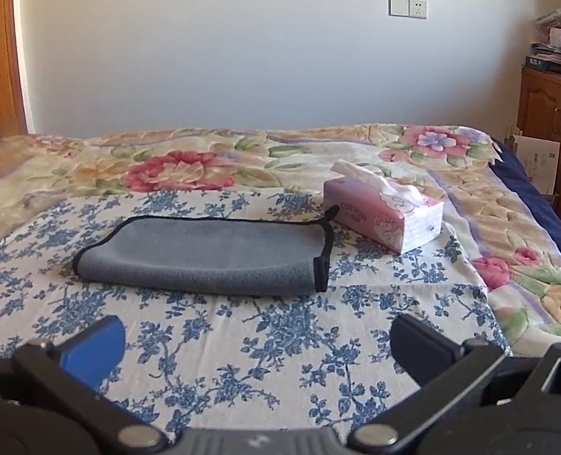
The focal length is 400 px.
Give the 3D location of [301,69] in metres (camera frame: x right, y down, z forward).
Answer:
(0.100, -0.694, 1.682)

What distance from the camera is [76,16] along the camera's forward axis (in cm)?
159.6

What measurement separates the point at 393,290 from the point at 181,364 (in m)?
0.232

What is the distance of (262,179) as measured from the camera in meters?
0.819

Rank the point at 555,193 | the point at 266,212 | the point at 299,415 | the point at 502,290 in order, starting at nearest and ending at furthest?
1. the point at 299,415
2. the point at 502,290
3. the point at 266,212
4. the point at 555,193

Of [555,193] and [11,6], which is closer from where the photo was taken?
[555,193]

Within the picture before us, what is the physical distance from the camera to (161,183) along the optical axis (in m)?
0.789

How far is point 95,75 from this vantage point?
174.2cm

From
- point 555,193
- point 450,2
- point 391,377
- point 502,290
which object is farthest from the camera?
point 450,2

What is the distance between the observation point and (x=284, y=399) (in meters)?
0.297

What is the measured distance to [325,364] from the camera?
334 mm

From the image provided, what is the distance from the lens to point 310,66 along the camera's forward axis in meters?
1.674

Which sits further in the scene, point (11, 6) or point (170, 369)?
point (11, 6)

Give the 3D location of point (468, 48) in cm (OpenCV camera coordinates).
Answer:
(86.0, -80.6, 155.4)

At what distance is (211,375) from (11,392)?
26.3 centimetres

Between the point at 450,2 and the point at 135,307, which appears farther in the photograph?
the point at 450,2

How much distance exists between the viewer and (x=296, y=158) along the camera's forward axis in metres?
0.922

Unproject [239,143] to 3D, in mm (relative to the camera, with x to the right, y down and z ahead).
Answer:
(-103, -214, 1001)

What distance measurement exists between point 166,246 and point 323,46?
4.672ft

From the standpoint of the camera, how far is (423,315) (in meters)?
0.388

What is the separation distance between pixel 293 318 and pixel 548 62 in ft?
5.538

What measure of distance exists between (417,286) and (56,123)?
81.73 inches

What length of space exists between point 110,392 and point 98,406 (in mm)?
275
